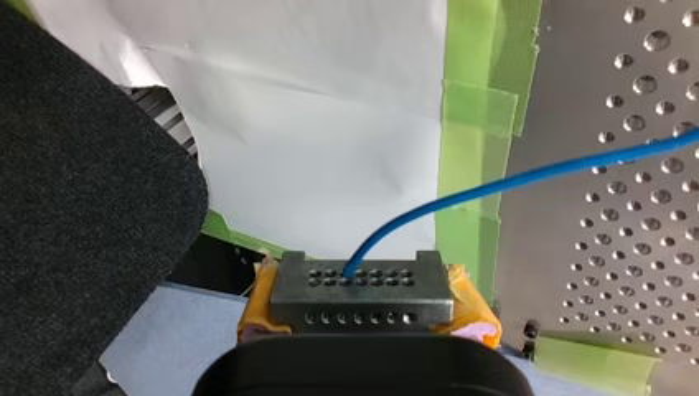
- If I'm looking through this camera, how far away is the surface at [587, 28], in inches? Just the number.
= 8.2
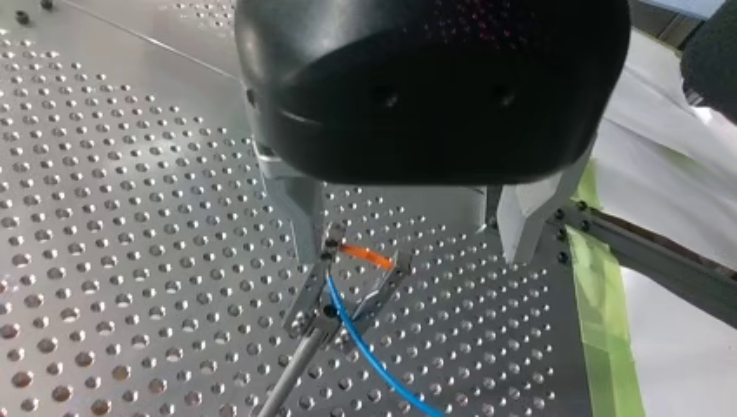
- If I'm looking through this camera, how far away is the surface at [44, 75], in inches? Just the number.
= 15.5
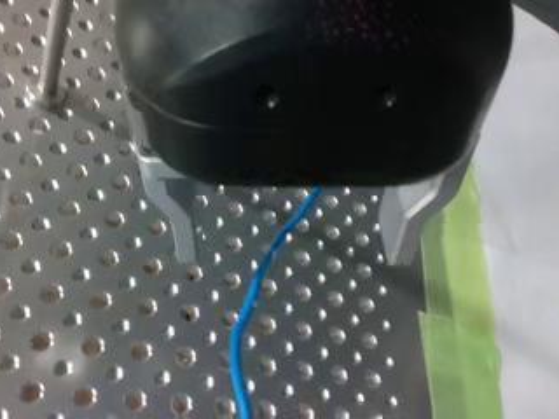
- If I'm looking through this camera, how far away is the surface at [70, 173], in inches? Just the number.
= 9.7
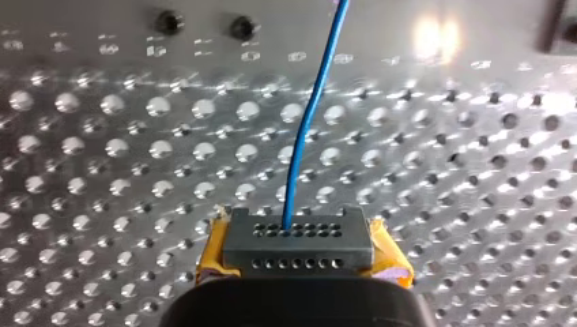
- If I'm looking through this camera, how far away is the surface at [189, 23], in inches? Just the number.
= 6.7
